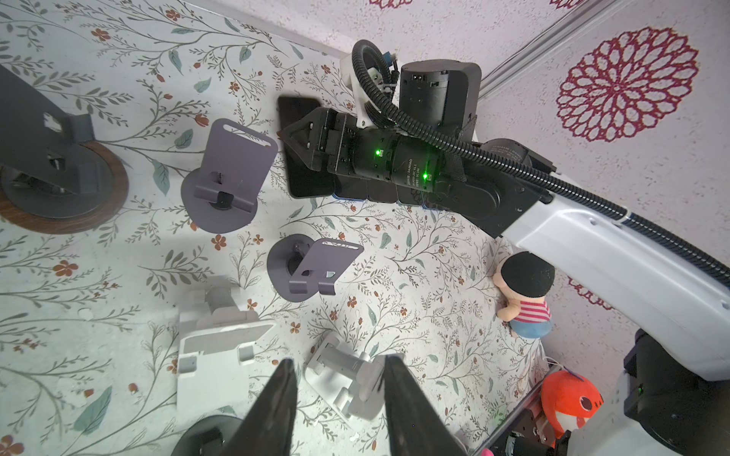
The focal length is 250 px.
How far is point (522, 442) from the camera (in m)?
0.461
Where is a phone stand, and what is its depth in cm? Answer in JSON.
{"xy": [221, 187], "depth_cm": 26.6}
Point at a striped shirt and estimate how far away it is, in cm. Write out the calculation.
Position in the image: (536, 311)
Edges: (520, 312), (550, 312)
Size in the image = 550 - 520 = 30 px
Actual size: about 6.0 cm
Depth = focal length * actual size / size in the image = 250 * 6.0 / 30 = 50.0 cm
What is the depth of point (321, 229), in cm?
38.4
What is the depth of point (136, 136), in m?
0.285
